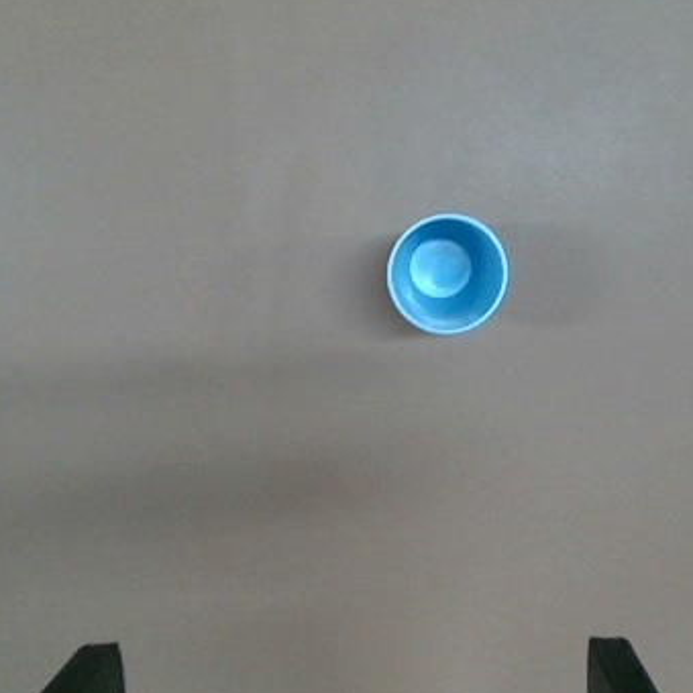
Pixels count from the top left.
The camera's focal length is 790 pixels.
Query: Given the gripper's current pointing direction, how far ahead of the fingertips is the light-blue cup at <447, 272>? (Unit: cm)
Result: about 42.3 cm
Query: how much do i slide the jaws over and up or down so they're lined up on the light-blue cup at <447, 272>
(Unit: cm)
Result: 4.3 cm right and 8.0 cm up
